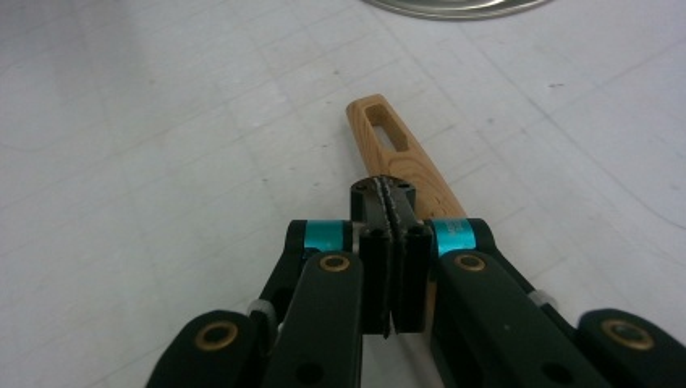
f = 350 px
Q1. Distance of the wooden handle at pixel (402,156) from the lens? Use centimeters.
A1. 10.4 cm

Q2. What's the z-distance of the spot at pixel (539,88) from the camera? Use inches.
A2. 5.3 in

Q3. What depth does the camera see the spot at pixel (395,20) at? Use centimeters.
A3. 15.6 cm

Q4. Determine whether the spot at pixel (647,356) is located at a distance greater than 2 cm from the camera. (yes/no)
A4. yes

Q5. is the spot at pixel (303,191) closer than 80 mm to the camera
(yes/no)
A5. no

